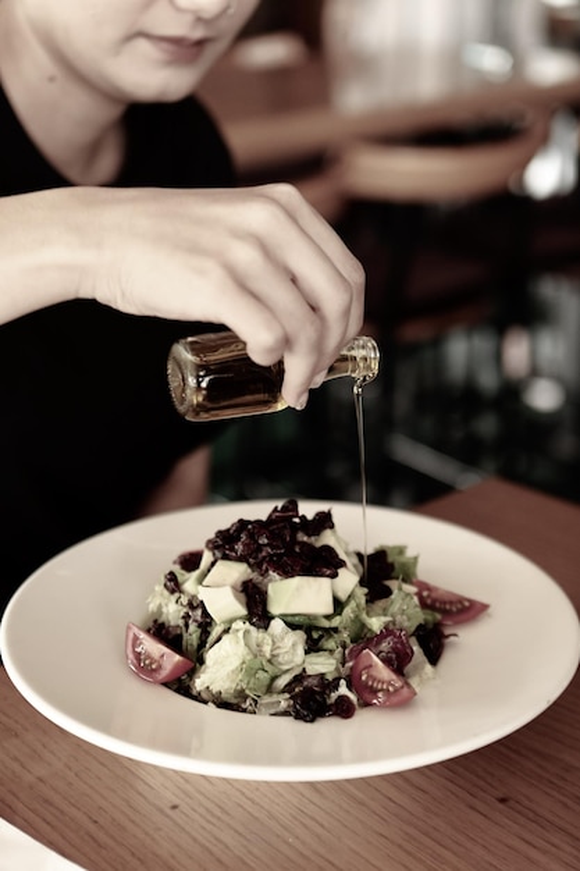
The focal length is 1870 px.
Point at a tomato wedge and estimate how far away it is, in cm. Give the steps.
Location: (448, 603)
Edge pixels: (413, 585), (479, 614)
Span in pixels = √((479 − 413)² + (614 − 585)²) = 72 px
Real span ≈ 3.7 cm
Depth = focal length × real span / span in pixels = 1870 × 3.7 / 72 = 96.1 cm
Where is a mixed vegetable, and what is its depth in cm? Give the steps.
Location: (295, 622)
Edge pixels: (128, 625), (487, 605)
Span in pixels = √((487 − 128)² + (625 − 605)²) = 360 px
Real span ≈ 17.8 cm
Depth = focal length × real span / span in pixels = 1870 × 17.8 / 360 = 92.5 cm
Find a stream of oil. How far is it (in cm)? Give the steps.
Location: (362, 462)
Edge pixels: (358, 379), (365, 575)
Span in pixels = √((365 − 358)² + (575 − 379)²) = 196 px
Real span ≈ 10.1 cm
Depth = focal length × real span / span in pixels = 1870 × 10.1 / 196 = 96.4 cm
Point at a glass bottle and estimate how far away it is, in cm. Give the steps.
Location: (242, 380)
Edge pixels: (170, 383), (376, 363)
Span in pixels = √((376 − 170)² + (383 − 363)²) = 207 px
Real span ≈ 9.8 cm
Depth = focal length × real span / span in pixels = 1870 × 9.8 / 207 = 88.5 cm
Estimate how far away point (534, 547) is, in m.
1.106
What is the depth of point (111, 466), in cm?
124.9
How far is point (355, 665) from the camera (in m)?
0.897
